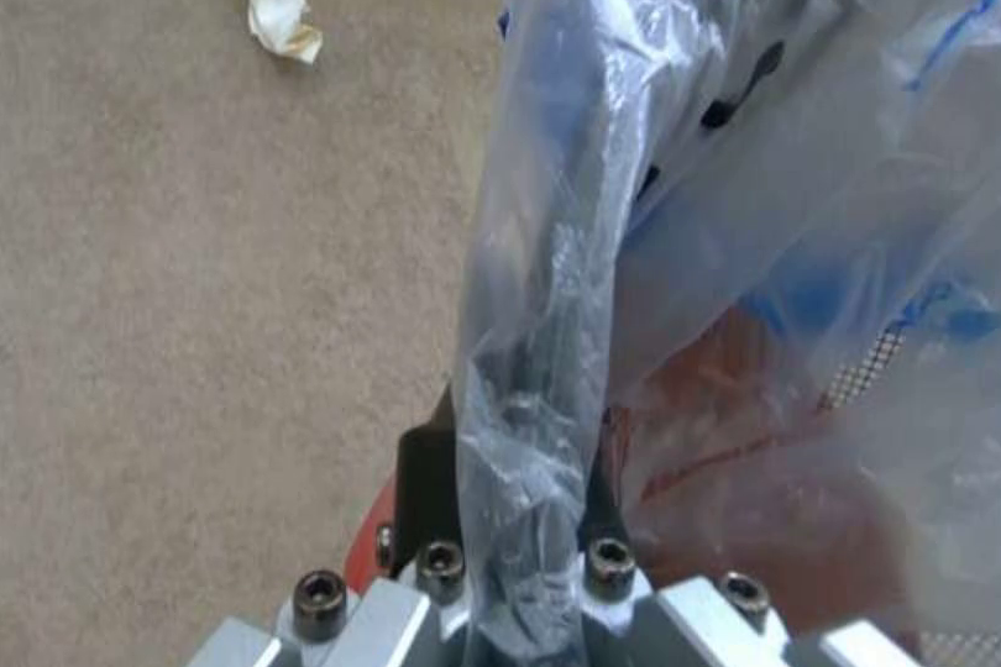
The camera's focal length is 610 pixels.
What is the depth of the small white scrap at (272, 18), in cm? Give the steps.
Actual size ≈ 6.0 cm
Endpoints: (248, 22), (304, 14)
Size in pixels = sqrt((304 - 248)^2 + (22 - 14)^2) = 57 px
Depth = focal length * actual size / size in pixels = 610 * 6.0 / 57 = 64.2 cm
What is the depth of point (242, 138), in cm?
57.6
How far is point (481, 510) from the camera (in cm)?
9.9
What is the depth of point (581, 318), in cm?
10.0
